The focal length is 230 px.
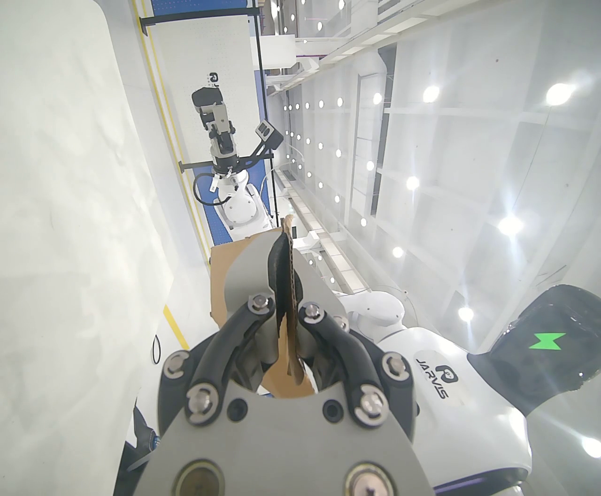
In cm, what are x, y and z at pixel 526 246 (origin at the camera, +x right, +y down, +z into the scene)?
(337.7, -7.6, 295.3)

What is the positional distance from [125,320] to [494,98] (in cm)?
461.9

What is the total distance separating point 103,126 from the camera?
366 mm

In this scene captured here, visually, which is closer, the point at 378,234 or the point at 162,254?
the point at 162,254

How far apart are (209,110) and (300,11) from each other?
7251 millimetres

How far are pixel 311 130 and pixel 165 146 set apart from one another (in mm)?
6208

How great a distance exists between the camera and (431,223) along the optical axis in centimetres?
426.2

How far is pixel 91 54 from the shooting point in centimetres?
33.5

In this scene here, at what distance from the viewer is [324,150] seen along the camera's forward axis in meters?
7.096

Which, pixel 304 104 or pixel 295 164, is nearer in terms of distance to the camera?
pixel 304 104

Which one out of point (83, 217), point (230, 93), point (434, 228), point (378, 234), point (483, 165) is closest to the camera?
point (83, 217)

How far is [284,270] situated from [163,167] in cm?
268.2

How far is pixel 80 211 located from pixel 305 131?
832.6cm

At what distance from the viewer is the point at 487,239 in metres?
3.434

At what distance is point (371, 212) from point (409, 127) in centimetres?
210.2

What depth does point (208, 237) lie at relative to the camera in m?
3.564

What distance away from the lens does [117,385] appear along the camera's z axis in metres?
0.327

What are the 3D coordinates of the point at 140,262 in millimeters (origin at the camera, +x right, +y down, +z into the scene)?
(-299, 22, 451)

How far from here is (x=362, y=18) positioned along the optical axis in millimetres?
3930

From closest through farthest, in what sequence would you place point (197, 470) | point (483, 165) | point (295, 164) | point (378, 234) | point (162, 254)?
1. point (197, 470)
2. point (162, 254)
3. point (483, 165)
4. point (378, 234)
5. point (295, 164)

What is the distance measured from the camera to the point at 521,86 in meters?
2.535

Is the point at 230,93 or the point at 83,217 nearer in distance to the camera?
the point at 83,217

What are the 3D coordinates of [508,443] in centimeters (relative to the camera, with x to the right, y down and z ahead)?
(32.5, 28.0, 28.6)
